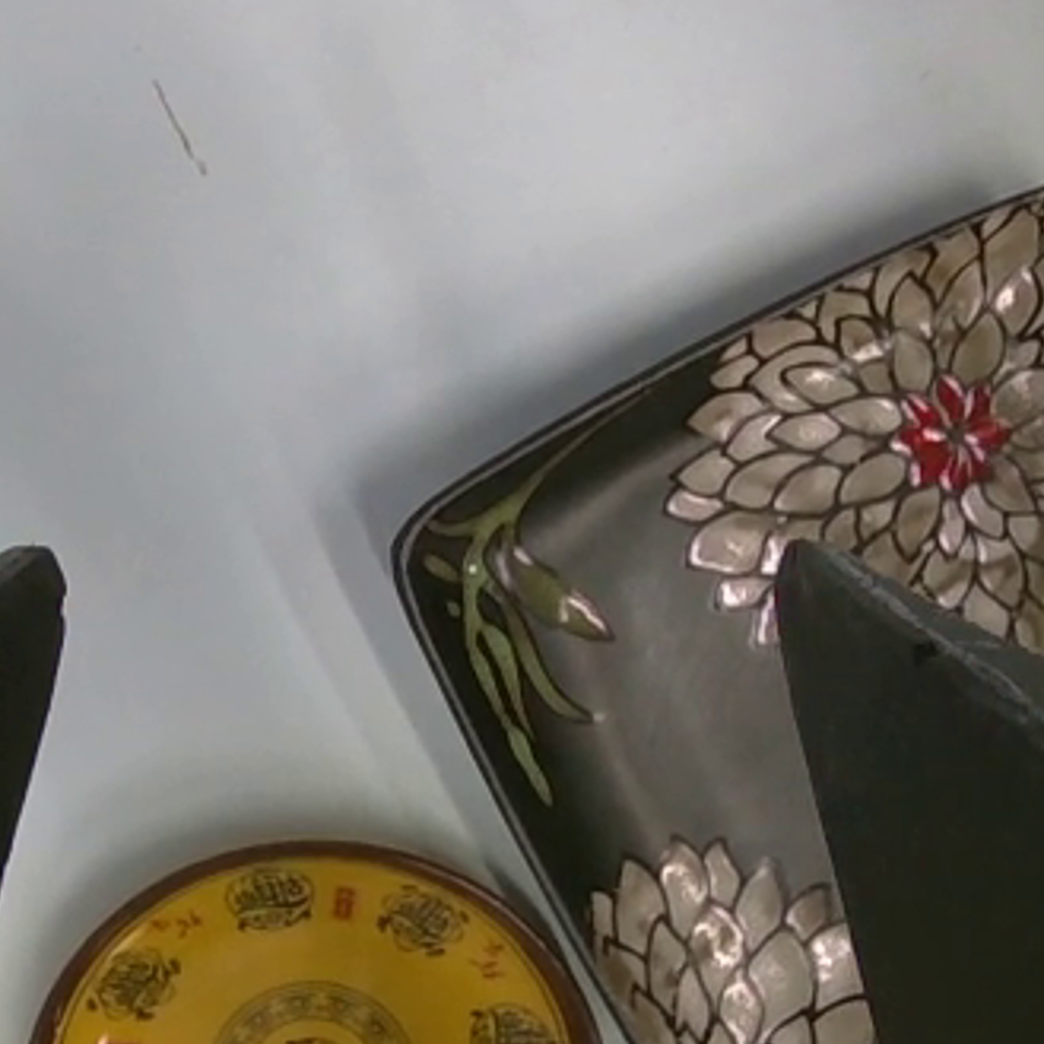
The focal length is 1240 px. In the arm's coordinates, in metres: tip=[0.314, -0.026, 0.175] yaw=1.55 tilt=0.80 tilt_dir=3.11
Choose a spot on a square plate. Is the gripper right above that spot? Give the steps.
Square plate: at (928, 452)
Where the gripper would land: (412, 446)
Offset right in the picture ~ 0.129 m
Offset up in the picture ~ -0.001 m
Picture right, in the arm's axes = (cos(yaw), sin(yaw)) = (cos(1.55), sin(1.55)) = (0.021, 1.000)
Picture up, in the arm's axes = (-sin(yaw), cos(yaw)) = (-1.000, 0.021)
Move = offset right * picture right + offset up * picture up = 0.129 * (0.021, 1.000) + (-0.001) * (-1.000, 0.021) = (0.004, 0.129) m
Target = tip + move = (0.314, -0.026) + (0.004, 0.129) = (0.318, 0.103) m
Length of the move = sqrt(0.004**2 + 0.129**2) = 0.129 m
Lined up (within 0.02 m)? 0.129 >= 0.02, so no
